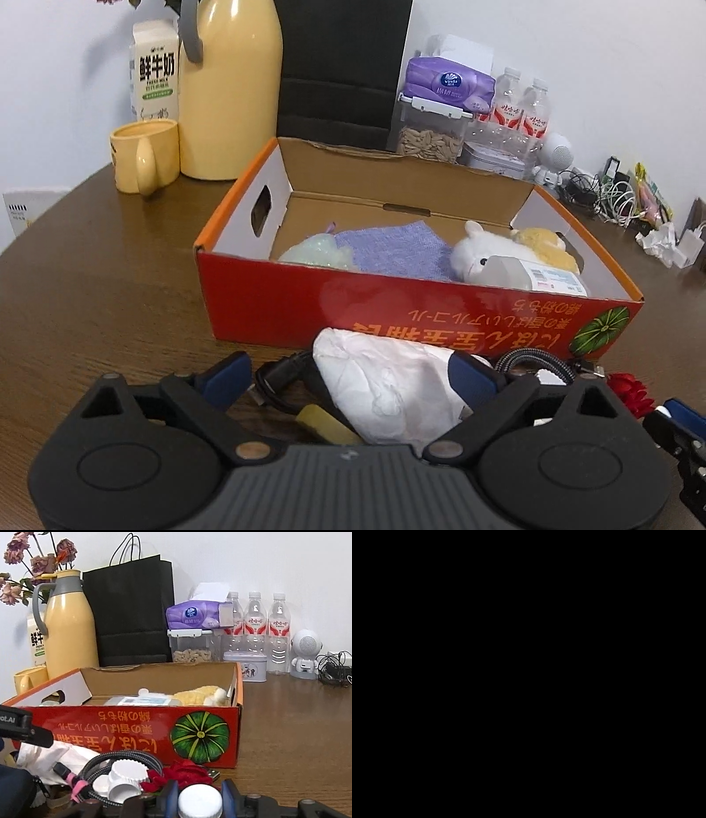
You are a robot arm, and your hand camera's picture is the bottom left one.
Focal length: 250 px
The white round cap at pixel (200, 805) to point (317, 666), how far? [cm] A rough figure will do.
I get 64cm.
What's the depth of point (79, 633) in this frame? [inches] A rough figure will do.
22in.
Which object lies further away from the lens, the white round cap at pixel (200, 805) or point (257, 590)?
Point (257, 590) is further.
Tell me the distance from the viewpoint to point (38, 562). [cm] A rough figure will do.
It's roughly 56cm from the lens.
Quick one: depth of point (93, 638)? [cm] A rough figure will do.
61cm from the camera.
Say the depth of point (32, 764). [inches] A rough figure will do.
Its depth is about 9in.
